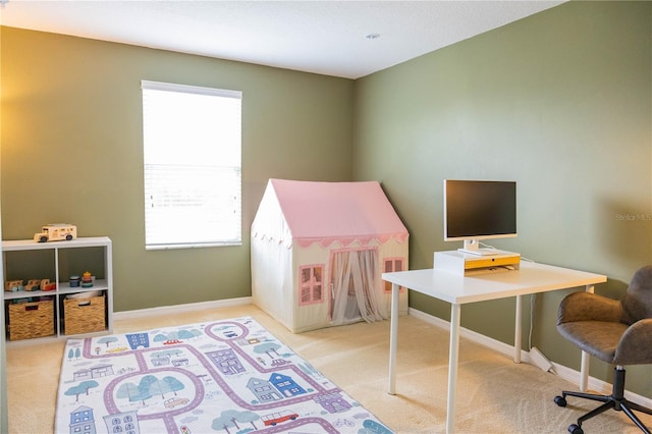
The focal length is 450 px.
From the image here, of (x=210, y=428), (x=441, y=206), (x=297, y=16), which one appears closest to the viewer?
(x=210, y=428)

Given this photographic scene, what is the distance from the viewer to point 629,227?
9.00 ft

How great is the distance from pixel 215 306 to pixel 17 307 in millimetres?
1708

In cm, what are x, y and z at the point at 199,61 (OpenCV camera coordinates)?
(-125, -153, 443)

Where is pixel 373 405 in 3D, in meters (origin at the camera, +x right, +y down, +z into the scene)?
(0.28, 1.11, 2.64)

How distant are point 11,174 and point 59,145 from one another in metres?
0.44

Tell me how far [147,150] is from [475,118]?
9.78 ft

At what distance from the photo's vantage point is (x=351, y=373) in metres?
3.08

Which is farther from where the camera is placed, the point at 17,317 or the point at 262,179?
the point at 262,179

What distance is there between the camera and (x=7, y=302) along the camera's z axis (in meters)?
3.56

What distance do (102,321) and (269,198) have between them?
177 centimetres

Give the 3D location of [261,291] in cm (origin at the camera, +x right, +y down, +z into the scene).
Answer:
(-65, 75, 453)

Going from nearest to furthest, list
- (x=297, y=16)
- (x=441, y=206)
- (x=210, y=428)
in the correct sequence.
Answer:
1. (x=210, y=428)
2. (x=297, y=16)
3. (x=441, y=206)

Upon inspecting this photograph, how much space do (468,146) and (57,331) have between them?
369 cm

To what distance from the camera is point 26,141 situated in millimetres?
3773

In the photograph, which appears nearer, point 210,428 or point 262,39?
point 210,428

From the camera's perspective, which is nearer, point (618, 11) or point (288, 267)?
point (618, 11)

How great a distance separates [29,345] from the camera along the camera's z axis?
352 centimetres

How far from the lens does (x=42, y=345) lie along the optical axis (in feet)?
11.6

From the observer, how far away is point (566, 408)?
2645 millimetres

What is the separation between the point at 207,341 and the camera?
3623 mm

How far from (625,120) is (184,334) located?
11.7 ft

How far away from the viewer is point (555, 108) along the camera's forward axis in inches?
123
